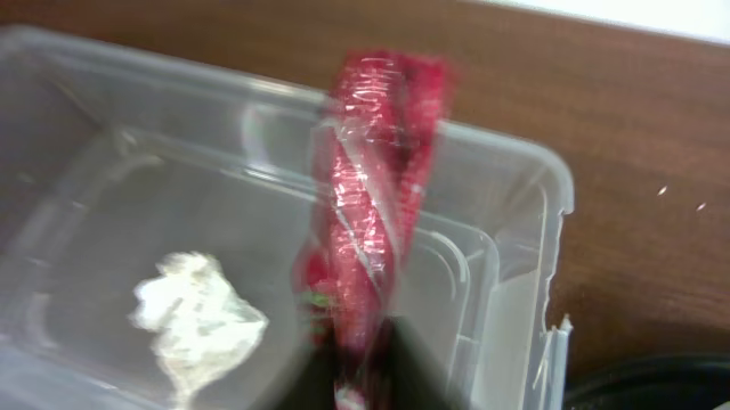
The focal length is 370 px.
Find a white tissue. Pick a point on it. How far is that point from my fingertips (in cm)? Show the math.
Where the fingertips would meet: pixel (362, 336), depth: about 9.5 cm
White tissue: pixel (209, 326), depth: about 22.2 cm
Forward = object depth - fingertip depth = 22.2 - 9.5 = 12.7 cm
Right of the fingertips: about -9.3 cm
Down from the fingertips: about 3.9 cm
Distance = sqrt(forward^2 + right^2 + down^2) = sqrt(12.7^2 + (-9.3)^2 + 3.9^2) = 16.2 cm
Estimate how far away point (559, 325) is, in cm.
23.7
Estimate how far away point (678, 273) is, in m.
0.250
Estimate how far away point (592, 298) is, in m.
0.245
